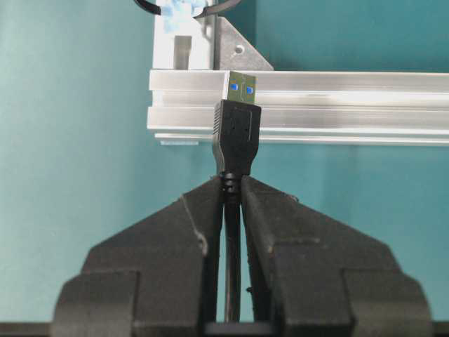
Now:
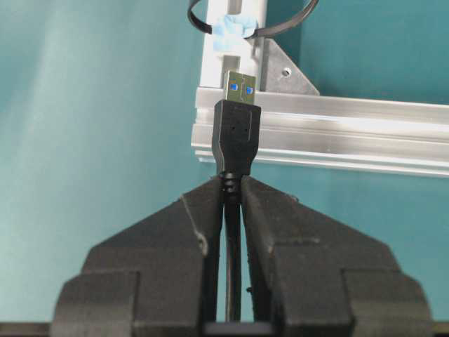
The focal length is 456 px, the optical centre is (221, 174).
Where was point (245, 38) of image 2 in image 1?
[194, 17]
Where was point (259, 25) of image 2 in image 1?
[209, 3]
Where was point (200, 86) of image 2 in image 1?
[154, 68]
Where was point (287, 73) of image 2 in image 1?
[240, 50]
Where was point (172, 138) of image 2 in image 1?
[132, 124]
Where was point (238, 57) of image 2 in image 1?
[190, 37]
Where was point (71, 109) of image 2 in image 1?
[28, 102]
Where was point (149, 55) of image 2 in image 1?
[103, 41]
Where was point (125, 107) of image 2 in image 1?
[82, 96]
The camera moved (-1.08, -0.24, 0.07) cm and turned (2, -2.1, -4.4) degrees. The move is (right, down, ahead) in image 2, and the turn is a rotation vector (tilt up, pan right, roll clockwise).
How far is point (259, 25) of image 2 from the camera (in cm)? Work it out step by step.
Same point in image 1: (209, 3)
Lens distortion: small
With the camera's turn undone = (209, 3) rotated by (-2, 2.1, 4.4) degrees = (238, 21)
Parallax in x = 238 − 259 = -21 px
Pixels from centre = 238 − 221 = 17 px
Depth = (focal length × move right − pixels from centre × move ahead) / parallax = (456 × (-1.08) − 17 × 0.07) / (-21) = (-492.48 − 1.19) / (-21) = -493.67 / (-21) = 23.5 cm
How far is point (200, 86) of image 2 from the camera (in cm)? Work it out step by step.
Same point in image 1: (154, 68)
Lens distortion: small
With the camera's turn undone = (154, 68) rotated by (-2, 2.1, 4.4) degrees = (179, 81)
Parallax in x = 179 − 200 = -21 px
Pixels from centre = 179 − 221 = -42 px
Depth = (focal length × move right − pixels from centre × move ahead) / parallax = (456 × (-1.08) − (-42) × 0.07) / (-21) = (-492.48 − (-2.94)) / (-21) = -489.54 / (-21) = 23.3 cm
